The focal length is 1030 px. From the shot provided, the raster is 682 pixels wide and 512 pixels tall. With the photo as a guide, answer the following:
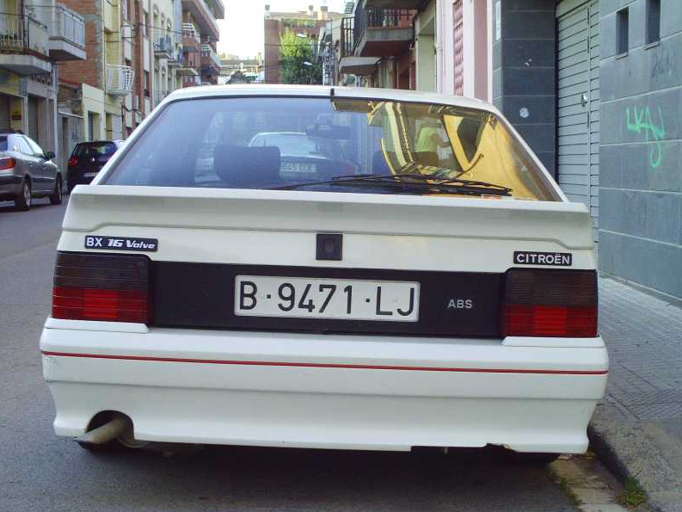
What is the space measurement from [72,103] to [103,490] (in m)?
41.5

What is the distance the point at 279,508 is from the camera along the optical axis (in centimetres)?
375

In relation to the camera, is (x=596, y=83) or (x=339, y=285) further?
(x=596, y=83)

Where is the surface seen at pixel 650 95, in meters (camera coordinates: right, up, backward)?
(2.46, 1.27, -8.17)

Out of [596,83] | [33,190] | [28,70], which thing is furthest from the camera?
[28,70]

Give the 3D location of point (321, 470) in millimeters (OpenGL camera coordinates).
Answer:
(-81, -876, -4215)

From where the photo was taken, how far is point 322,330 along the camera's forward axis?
11.4 feet

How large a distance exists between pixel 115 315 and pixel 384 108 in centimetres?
158

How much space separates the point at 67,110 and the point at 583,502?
4067 cm

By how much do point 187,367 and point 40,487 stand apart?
98 centimetres

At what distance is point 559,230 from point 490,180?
0.54 m

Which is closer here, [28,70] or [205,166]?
[205,166]

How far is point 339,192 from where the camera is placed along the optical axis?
371cm

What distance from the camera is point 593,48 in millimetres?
11942

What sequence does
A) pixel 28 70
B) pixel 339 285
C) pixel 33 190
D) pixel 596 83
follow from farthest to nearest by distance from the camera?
pixel 28 70, pixel 33 190, pixel 596 83, pixel 339 285

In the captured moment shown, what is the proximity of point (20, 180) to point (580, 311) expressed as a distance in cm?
1954

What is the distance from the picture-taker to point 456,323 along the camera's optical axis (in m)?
3.52

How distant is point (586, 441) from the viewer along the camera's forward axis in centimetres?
361

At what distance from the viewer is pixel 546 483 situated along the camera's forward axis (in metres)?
4.17

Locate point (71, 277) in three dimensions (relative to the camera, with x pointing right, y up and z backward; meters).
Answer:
(-0.92, -0.07, -3.52)

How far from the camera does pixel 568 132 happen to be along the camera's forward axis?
1330cm

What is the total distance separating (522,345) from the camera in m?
3.50

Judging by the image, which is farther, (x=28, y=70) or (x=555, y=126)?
(x=28, y=70)
